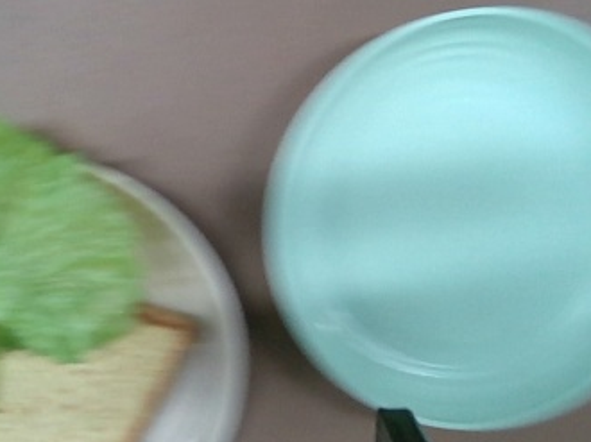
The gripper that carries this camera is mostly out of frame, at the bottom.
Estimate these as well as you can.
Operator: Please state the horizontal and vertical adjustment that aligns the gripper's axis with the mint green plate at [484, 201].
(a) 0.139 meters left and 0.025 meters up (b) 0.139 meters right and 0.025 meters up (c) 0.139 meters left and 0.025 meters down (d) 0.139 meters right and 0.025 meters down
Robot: b
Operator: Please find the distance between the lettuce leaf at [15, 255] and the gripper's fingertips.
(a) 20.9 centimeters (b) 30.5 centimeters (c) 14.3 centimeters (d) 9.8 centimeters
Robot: c
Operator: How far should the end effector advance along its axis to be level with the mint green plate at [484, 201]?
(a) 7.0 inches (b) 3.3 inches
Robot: a
